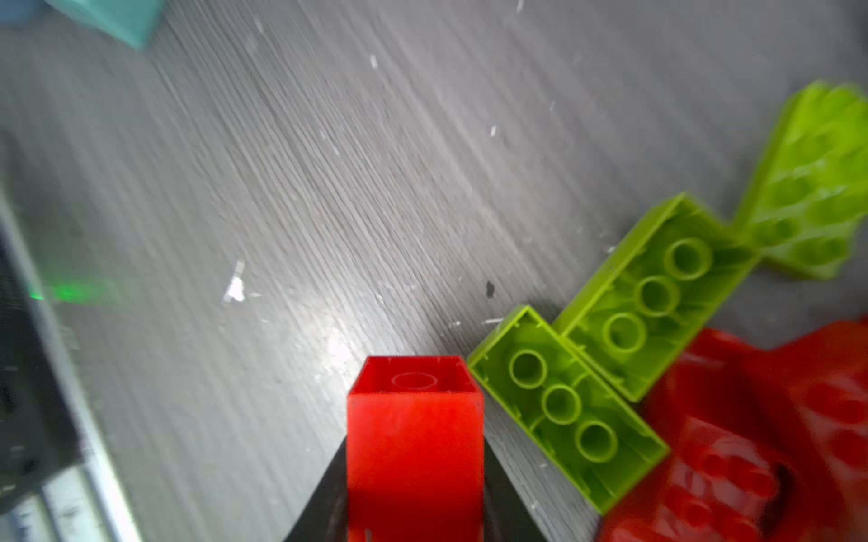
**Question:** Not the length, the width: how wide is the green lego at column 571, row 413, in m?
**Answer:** About 0.032 m, judging by the image.

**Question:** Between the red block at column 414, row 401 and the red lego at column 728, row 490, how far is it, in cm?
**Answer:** 11.6 cm or so.

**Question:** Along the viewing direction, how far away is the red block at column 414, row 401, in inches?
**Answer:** I'd estimate 2.7 in.

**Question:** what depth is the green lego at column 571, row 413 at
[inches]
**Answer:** Roughly 4.4 in from the viewpoint.

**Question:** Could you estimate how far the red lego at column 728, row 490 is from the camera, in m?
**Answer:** Roughly 0.100 m from the viewpoint.

